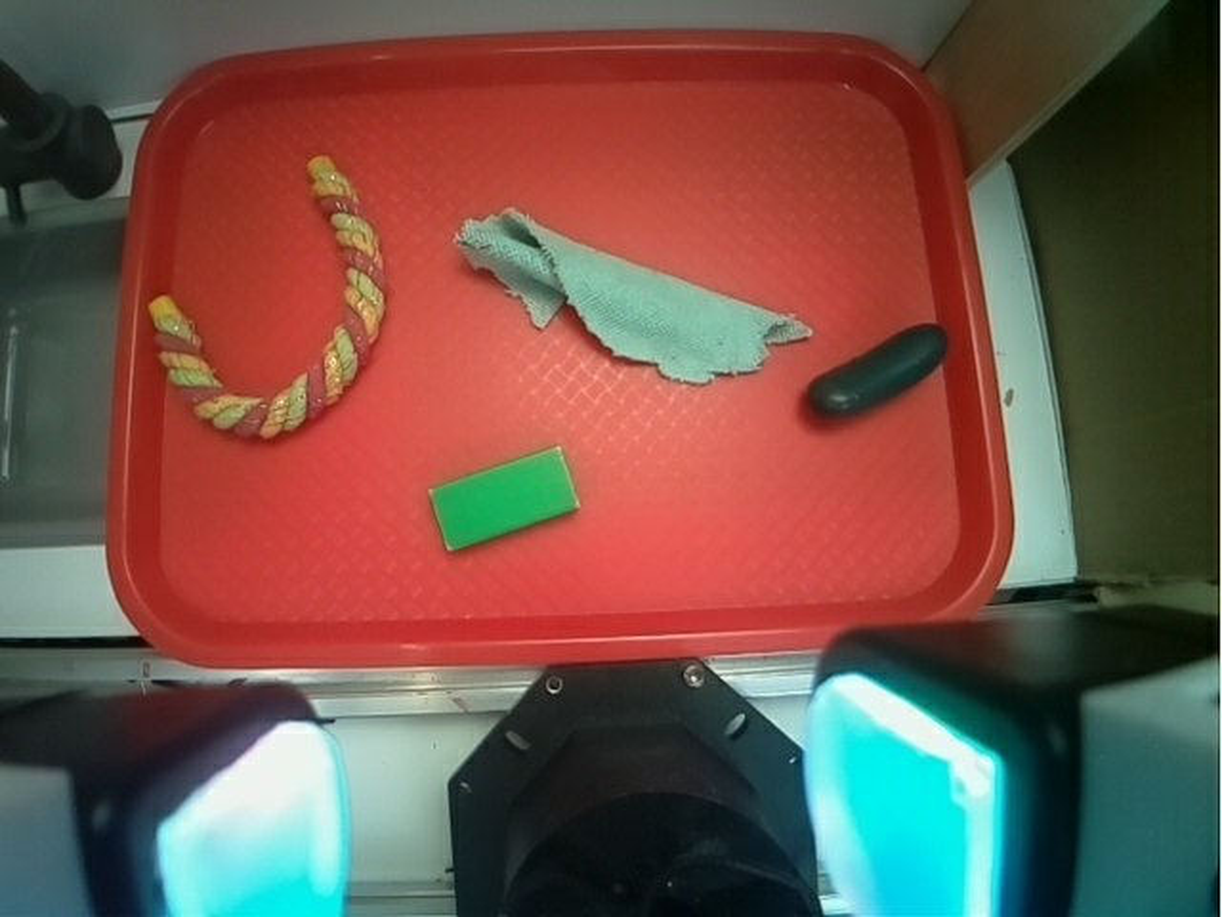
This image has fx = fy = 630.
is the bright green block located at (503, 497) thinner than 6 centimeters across Yes
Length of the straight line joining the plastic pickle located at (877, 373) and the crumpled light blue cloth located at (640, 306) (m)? 0.113 meters
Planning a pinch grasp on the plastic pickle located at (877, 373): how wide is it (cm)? 2.4 centimeters
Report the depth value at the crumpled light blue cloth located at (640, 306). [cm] 29.0 centimeters
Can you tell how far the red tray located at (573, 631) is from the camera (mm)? 277 millimeters
